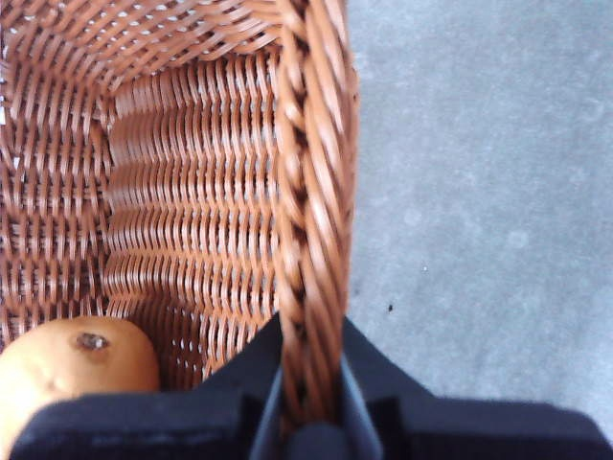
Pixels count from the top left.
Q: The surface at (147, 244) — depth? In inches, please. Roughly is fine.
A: Around 9 inches.
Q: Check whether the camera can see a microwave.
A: No.
